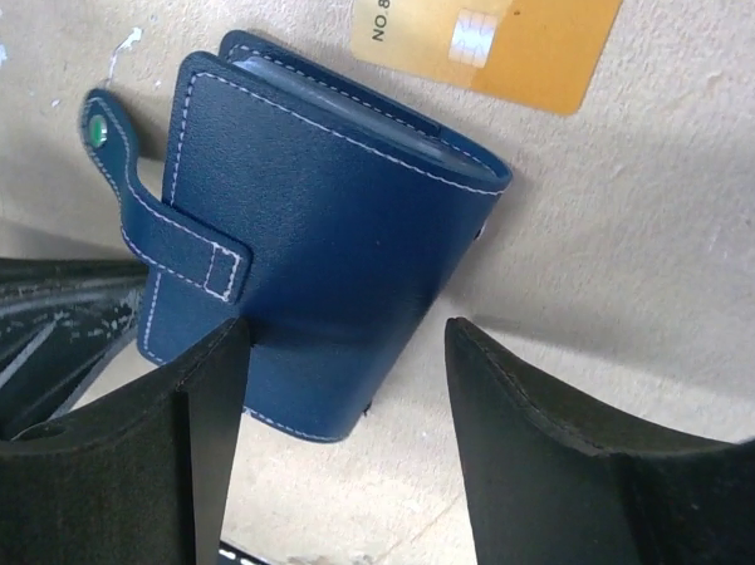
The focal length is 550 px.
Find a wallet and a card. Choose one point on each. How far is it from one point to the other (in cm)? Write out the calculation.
Wallet: at (309, 226), depth: about 12.4 cm
Card: at (495, 28), depth: about 11.6 cm
Offset in the image plane: about 5.8 cm
Depth offset = 12.4 - 11.6 = 0.8 cm
Straight-line distance = sqrt(offset in the image plane^2 + depth offset^2) = sqrt(5.8^2 + 0.8^2) = 5.9 cm
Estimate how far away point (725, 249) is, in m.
0.121
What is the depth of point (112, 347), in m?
0.178
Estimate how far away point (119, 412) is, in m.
0.083
